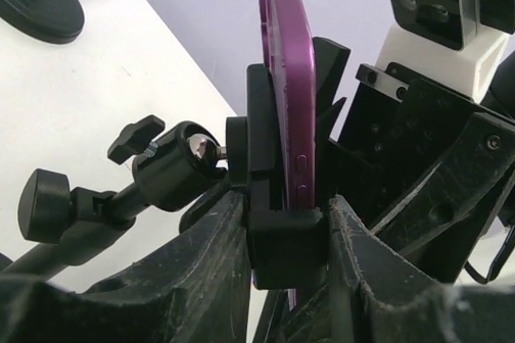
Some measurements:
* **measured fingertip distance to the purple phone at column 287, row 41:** 6.2 centimetres
